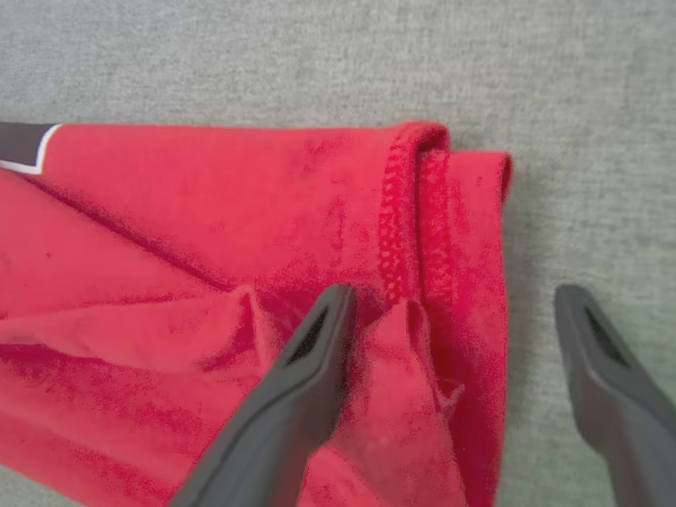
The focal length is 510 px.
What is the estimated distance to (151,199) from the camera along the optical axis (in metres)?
0.155

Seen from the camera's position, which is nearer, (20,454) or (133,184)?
(133,184)

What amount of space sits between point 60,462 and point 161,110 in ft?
0.383

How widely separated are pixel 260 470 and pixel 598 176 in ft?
0.282

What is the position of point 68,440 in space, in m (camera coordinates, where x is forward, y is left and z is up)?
(0.173, 0.084, -0.059)

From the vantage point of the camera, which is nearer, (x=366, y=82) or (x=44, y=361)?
(x=366, y=82)

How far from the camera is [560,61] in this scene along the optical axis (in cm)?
10.7

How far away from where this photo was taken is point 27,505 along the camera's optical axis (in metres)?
0.189

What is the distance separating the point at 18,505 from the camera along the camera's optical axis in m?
0.192

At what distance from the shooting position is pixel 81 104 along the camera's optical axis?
18.5cm

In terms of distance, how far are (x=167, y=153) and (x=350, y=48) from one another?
0.058 m

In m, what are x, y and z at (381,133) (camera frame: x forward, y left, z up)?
(0.115, -0.010, 0.027)

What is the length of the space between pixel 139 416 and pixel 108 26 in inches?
4.97

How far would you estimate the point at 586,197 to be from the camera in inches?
3.95

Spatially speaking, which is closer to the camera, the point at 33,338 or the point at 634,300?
the point at 634,300

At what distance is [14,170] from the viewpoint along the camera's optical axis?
7.23 inches

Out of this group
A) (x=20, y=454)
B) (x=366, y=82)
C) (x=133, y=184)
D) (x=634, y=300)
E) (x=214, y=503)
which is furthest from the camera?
(x=20, y=454)

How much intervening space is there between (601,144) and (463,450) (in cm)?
7.4

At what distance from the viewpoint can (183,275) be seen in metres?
0.147

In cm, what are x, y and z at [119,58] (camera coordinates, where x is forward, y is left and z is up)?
(17.9, 6.9, 6.3)

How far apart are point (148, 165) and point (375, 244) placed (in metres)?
0.078

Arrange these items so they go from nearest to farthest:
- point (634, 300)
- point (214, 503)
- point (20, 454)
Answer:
point (214, 503) < point (634, 300) < point (20, 454)

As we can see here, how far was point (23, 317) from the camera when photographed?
17.2 centimetres
